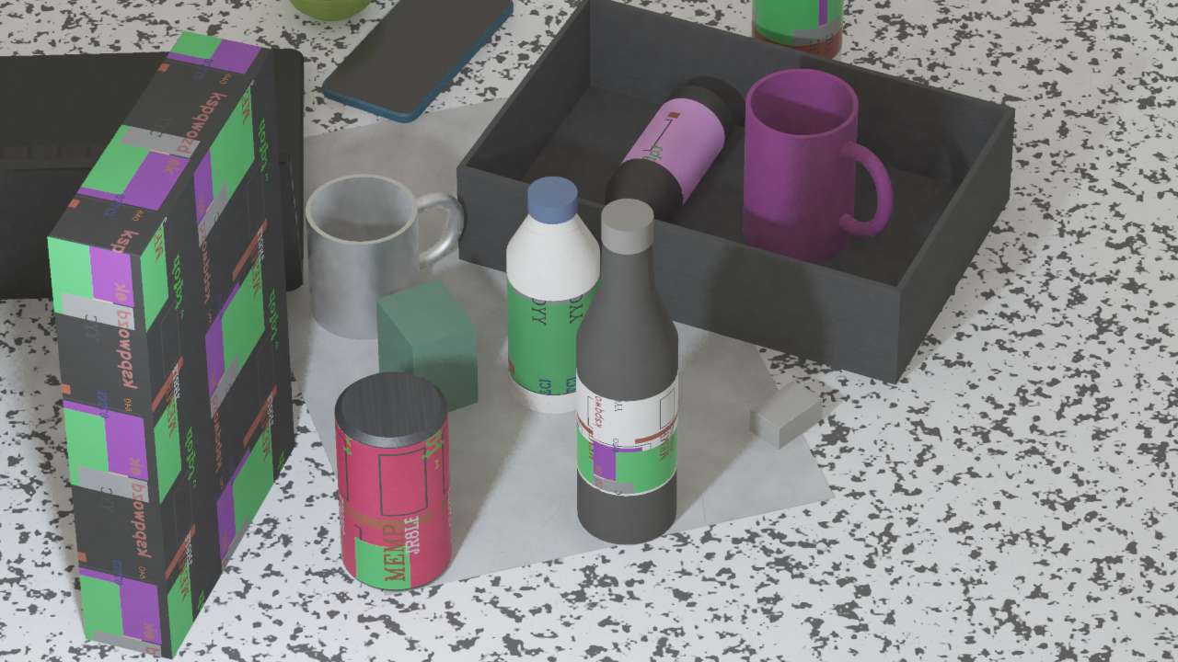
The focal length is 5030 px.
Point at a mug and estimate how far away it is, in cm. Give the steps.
Pixel: (806, 166)
Edge pixels: (817, 262), (821, 71)
Apparent size = √((821 − 817)² + (262 − 71)²) = 191 px
Real size ≈ 12.2 cm
Distance from the camera = focal length × real size ÷ apparent size = 5030 × 12.2 ÷ 191 = 321.3 cm
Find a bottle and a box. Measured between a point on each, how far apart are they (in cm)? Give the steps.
Bottle: at (548, 296), depth ≈ 303.9 cm
Box: at (174, 341), depth ≈ 282.2 cm
Difference in the image plane ≈ 21.0 cm
Depth difference = 303.9 − 282.2 = 21.7 cm
Distance = √(difference in the image plane² + depth difference²) = √(21.0² + 21.7²) = 30.2 cm
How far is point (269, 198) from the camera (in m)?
2.929
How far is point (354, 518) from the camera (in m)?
2.949
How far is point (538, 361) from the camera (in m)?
3.075
